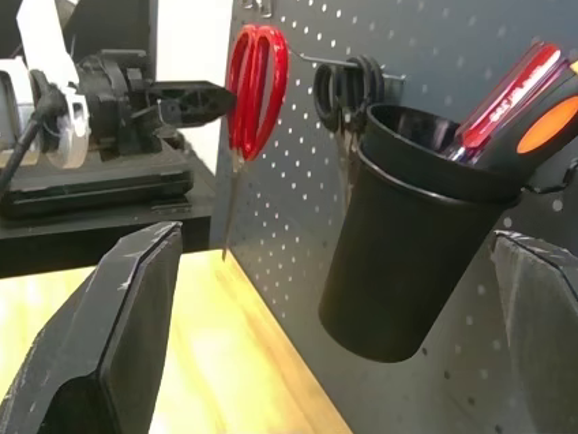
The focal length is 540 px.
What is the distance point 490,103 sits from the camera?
26.7cm

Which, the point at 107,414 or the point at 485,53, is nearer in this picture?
the point at 107,414

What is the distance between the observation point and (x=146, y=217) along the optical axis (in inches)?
38.00

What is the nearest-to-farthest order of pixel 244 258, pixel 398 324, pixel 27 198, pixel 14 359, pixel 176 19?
pixel 398 324 → pixel 14 359 → pixel 244 258 → pixel 27 198 → pixel 176 19

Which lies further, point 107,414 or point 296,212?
point 296,212

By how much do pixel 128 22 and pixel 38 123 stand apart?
1.147m

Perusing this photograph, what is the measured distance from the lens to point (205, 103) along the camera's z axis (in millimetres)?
356

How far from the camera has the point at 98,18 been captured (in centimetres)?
130.1

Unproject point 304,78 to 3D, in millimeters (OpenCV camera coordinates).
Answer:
(15, -128, 497)

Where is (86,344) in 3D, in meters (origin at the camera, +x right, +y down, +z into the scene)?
(-0.031, 0.019, 0.083)

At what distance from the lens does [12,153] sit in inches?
11.97

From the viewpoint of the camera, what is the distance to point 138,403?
0.309 feet

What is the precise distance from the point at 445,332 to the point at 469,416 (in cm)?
5.6

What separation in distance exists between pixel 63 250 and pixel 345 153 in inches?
25.91

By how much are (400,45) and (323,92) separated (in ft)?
0.209

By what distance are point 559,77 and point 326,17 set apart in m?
0.274

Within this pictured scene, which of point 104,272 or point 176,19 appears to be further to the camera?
point 176,19

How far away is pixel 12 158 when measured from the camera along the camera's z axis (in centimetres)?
30.2

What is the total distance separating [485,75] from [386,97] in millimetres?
80

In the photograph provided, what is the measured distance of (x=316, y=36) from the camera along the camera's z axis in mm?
470

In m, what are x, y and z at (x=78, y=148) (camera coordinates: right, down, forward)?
(-0.119, -0.040, 0.308)

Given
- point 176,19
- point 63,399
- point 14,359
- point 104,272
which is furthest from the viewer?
point 176,19

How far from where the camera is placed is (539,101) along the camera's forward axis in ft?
0.718
